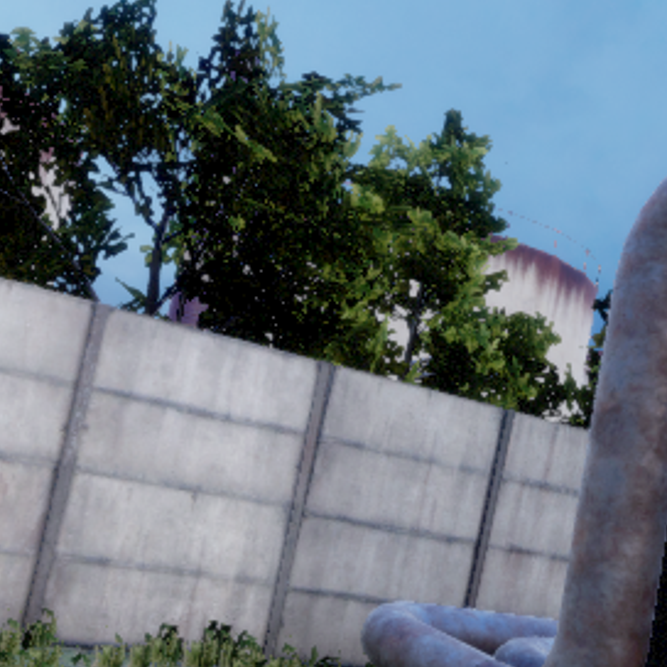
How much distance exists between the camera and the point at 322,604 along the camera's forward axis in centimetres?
973

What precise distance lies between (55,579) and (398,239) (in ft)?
37.4

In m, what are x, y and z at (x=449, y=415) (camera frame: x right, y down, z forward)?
(1.50, 1.13, 10.68)

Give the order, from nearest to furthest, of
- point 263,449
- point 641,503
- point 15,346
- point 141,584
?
point 641,503, point 15,346, point 141,584, point 263,449

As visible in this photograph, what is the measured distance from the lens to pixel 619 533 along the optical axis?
17.9 ft

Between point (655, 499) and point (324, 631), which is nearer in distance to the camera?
point (655, 499)

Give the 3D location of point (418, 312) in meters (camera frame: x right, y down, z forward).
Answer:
(1.86, -0.43, 18.48)

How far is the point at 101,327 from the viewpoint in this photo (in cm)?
846

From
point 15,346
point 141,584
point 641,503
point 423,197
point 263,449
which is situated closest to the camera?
point 641,503

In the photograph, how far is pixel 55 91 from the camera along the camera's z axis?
40.6ft

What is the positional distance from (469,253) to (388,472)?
7.79m

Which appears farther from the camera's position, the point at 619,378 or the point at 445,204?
the point at 445,204

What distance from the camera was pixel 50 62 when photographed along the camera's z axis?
37.8ft

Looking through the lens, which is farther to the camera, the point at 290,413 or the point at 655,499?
the point at 290,413

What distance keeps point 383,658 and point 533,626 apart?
2.49 meters

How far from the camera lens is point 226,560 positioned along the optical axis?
30.0 feet

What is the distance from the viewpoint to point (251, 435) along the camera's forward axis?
9.37 metres

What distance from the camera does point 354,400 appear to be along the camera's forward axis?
9940 mm

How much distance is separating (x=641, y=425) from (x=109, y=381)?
5464 mm

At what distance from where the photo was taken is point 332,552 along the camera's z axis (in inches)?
386

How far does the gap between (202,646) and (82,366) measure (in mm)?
3377

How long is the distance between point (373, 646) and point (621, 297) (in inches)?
151

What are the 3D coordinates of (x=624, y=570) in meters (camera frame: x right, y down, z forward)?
(1.91, 1.59, 5.40)
